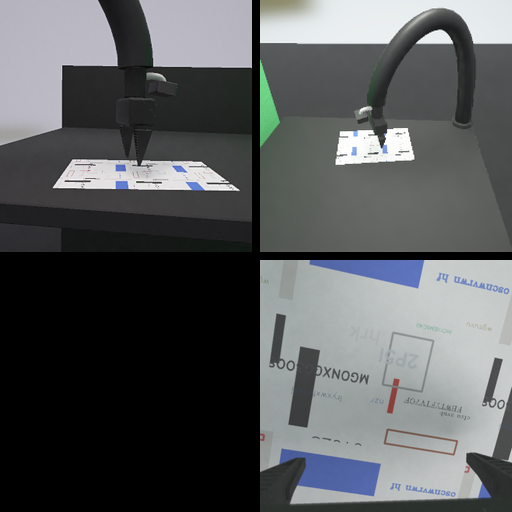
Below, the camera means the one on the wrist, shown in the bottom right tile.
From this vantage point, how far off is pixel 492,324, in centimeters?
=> That's 15.3 centimeters.
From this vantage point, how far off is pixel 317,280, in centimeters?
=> That's 13.8 centimeters.
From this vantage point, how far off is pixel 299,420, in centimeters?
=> That's 14.9 centimeters.
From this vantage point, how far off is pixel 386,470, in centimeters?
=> That's 16.0 centimeters.
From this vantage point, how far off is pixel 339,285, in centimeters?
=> That's 14.0 centimeters.
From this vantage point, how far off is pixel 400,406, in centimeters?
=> That's 15.5 centimeters.
